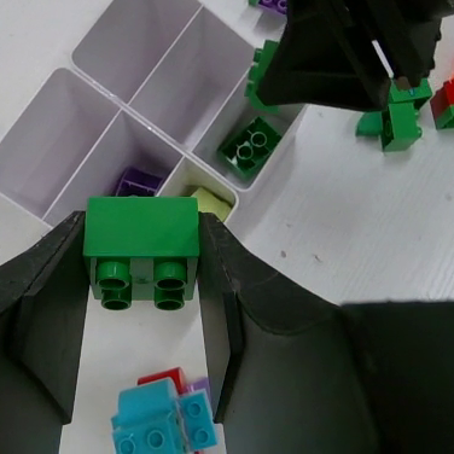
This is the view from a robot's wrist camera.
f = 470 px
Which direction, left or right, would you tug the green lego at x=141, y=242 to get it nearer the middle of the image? right
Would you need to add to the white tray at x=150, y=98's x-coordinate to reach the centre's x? yes
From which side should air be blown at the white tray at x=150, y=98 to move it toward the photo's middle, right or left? left
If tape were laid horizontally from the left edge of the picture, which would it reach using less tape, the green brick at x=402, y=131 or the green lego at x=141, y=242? the green lego
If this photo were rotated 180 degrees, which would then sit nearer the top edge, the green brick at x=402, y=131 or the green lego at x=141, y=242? the green lego
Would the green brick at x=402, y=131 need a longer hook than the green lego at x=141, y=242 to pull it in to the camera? yes
